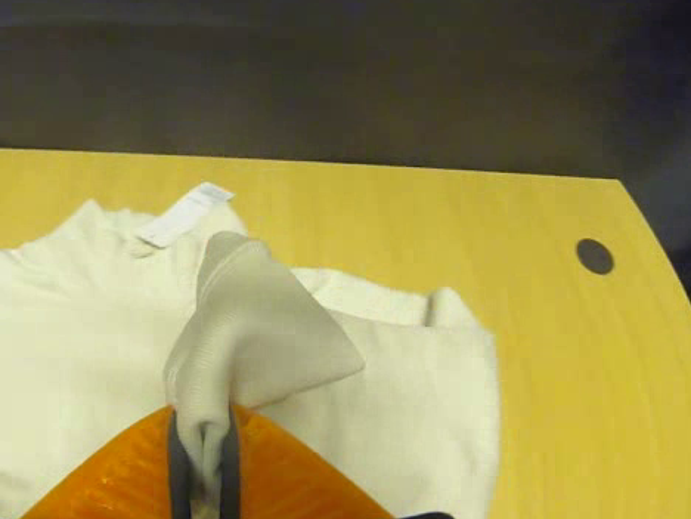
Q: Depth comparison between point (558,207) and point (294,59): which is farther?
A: point (558,207)
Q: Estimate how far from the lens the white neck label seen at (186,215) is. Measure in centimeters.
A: 42.5
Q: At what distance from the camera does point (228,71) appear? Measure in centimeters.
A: 41.1
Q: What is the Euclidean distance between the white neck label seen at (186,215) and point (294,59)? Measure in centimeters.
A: 19.9
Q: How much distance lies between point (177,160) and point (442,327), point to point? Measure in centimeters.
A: 34.0
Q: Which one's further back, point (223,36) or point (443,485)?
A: point (223,36)
